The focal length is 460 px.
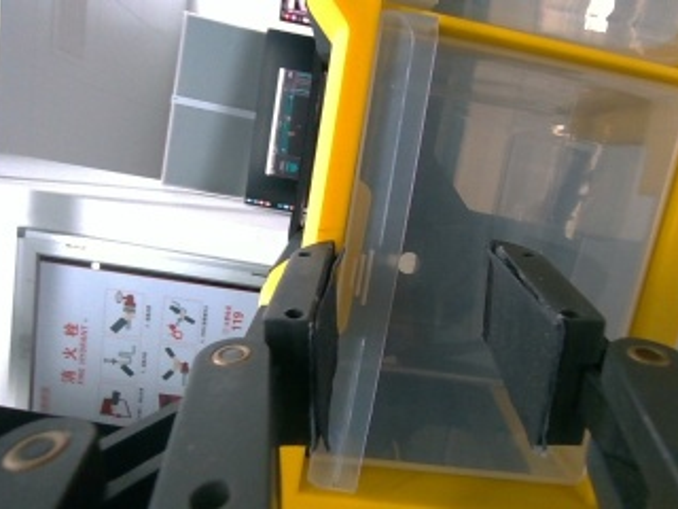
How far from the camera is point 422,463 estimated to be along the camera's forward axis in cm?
13.2

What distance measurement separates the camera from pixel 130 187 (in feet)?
4.628

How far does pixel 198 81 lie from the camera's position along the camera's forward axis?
1.666 metres

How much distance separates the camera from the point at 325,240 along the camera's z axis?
9.9 centimetres

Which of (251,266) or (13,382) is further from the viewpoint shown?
(13,382)

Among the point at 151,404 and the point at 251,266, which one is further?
the point at 151,404

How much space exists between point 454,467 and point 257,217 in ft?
3.498

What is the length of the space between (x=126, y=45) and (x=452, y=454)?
2.644 m

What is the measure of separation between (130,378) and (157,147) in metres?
1.689

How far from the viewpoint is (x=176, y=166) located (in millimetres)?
1681

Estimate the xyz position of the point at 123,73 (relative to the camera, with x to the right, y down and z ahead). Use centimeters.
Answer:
(-104.2, -88.2, 229.4)

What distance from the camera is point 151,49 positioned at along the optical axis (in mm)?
2486

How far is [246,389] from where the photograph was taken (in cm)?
6.2

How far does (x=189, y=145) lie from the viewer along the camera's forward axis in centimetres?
167.2

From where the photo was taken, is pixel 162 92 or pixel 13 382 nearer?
pixel 13 382

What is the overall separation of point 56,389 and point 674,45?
1.467 metres

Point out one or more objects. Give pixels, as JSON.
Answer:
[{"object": "clear drawer", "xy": [395, 242]}]

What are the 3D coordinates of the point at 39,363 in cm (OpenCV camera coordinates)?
(-77.9, 28.5, 124.1)
